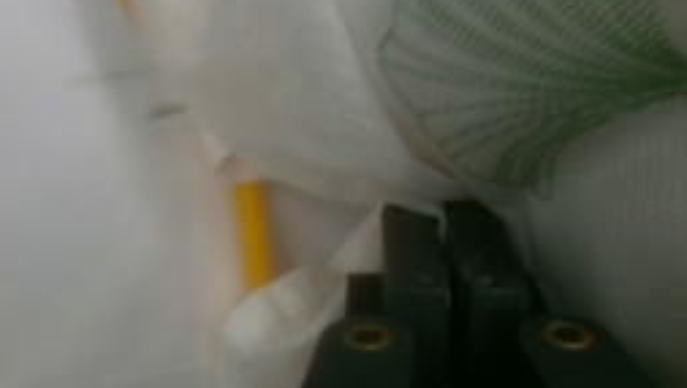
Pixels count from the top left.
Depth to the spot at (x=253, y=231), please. about 10.5 cm
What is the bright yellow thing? a yellow rod or strip
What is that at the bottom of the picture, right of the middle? the robot's black gripper
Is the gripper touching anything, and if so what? it seems to be touching soft white material
